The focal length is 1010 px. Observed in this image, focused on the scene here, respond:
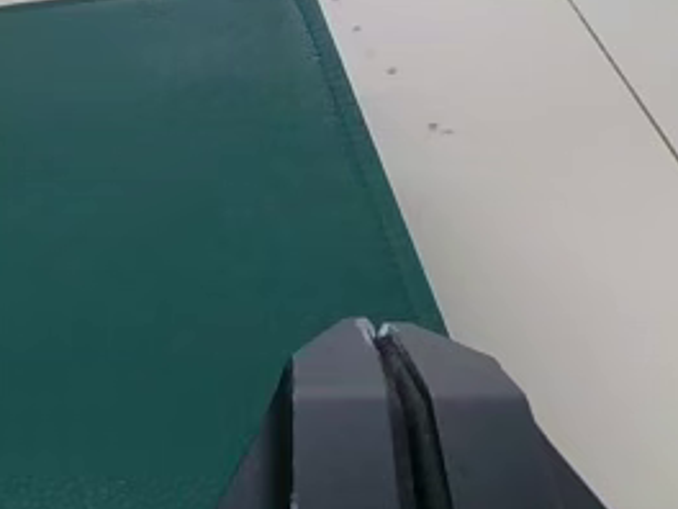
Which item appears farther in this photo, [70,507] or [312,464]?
[70,507]

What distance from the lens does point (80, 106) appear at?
27.6 cm

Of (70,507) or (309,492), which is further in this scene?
(70,507)

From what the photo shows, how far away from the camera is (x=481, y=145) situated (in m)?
0.374

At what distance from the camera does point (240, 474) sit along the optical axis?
7.2 cm

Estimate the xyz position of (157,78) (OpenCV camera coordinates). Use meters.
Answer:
(-0.052, -0.050, 0.285)

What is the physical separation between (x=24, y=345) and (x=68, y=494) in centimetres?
4.1

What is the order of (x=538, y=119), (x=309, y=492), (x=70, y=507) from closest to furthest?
(x=309, y=492) < (x=70, y=507) < (x=538, y=119)

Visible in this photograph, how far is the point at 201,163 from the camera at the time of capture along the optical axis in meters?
0.259

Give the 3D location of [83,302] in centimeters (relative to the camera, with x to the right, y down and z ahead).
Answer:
(-5.8, 1.1, 22.7)

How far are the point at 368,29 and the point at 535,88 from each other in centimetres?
7.8

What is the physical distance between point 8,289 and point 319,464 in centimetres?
17.8

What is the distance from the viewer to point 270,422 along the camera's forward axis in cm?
7.5

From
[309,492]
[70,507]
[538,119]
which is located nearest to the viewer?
[309,492]

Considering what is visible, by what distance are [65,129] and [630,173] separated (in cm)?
20.0

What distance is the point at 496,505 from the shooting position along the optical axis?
2.62 inches

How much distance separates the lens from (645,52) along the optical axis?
414 mm

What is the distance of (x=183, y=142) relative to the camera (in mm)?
265

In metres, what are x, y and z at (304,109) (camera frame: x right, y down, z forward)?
(-0.010, -0.039, 0.274)

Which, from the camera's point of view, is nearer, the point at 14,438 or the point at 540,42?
the point at 14,438

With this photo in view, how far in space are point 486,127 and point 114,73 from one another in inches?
5.98

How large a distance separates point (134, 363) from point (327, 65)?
4.49 inches

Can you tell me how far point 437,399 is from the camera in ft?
0.245
